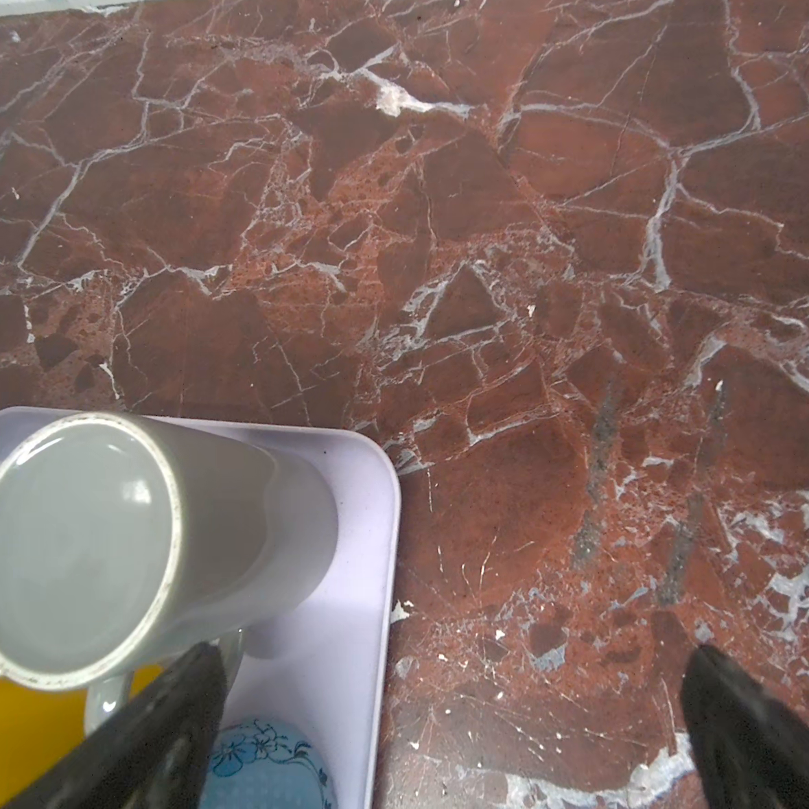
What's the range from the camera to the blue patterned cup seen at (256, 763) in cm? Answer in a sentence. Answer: The scene depth at the blue patterned cup seen at (256, 763) is 19.2 centimeters.
